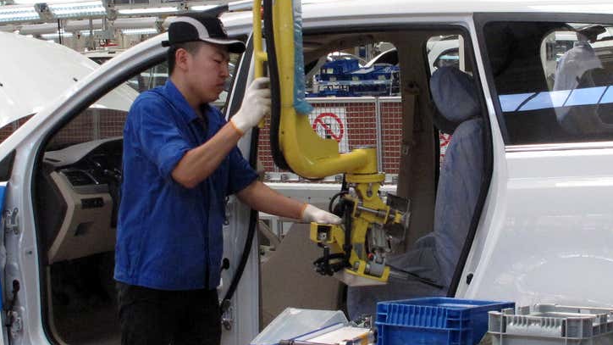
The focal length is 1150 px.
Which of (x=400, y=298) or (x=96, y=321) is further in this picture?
(x=96, y=321)

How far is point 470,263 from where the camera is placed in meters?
3.68

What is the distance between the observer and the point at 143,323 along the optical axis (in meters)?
3.75

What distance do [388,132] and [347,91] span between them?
3.77m

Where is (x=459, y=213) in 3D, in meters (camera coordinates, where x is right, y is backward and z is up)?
(0.52, -3.89, -0.14)

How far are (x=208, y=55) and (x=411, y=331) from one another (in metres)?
1.27

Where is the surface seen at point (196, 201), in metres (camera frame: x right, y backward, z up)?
(-0.36, -3.78, -0.09)

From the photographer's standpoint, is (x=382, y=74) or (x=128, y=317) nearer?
(x=128, y=317)

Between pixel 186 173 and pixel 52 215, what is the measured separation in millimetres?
1764

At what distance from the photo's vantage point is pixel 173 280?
12.2ft

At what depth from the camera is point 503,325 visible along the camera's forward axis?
9.42ft

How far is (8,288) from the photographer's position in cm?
479

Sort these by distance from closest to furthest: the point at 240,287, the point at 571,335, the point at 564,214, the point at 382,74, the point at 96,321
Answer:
the point at 571,335
the point at 564,214
the point at 240,287
the point at 96,321
the point at 382,74

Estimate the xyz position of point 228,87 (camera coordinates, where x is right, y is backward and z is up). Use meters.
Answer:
(-0.29, -4.36, 0.32)

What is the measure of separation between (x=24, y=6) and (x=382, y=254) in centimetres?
1546

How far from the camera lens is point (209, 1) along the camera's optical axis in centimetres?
1982

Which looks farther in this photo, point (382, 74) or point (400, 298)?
point (382, 74)

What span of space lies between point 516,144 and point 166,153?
43.4 inches

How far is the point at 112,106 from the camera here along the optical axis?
5.39 meters

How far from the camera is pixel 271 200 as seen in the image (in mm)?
3940

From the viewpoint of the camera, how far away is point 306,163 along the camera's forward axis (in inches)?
148

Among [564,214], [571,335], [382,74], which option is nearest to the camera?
[571,335]

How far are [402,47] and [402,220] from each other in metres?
1.27
